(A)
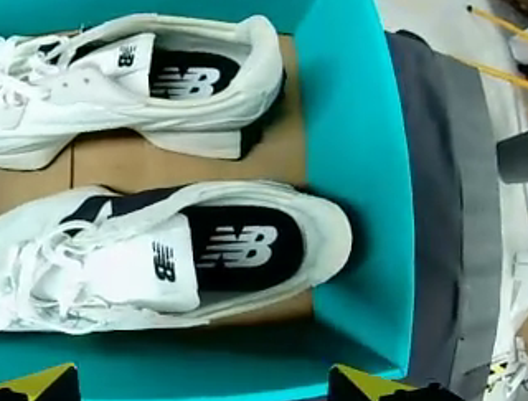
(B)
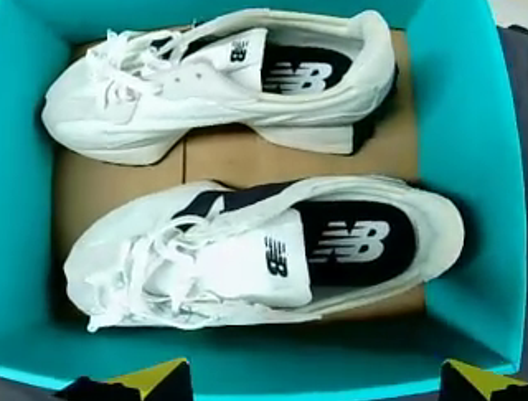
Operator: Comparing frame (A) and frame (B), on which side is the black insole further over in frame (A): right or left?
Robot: left
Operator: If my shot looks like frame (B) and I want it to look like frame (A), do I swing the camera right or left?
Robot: right
